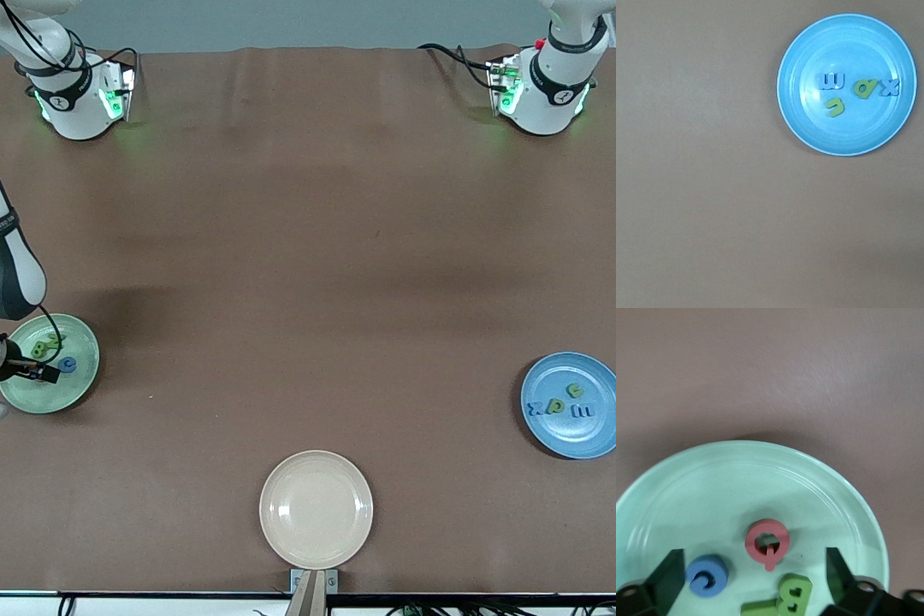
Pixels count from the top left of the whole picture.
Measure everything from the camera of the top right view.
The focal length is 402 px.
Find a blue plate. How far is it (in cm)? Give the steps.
Pixel: (850, 135)
Opposite edges: (796, 135), (897, 34)
Span in the image = sqrt((897 - 796)^2 + (135 - 34)^2) = 143 px
True span ≈ 20.0 cm
Distance from the camera = focal length * true span / span in the image = 402 * 20.0 / 143 = 56.2 cm
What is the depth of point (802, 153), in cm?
62.2
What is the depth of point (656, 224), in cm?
66.6
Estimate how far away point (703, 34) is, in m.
0.608
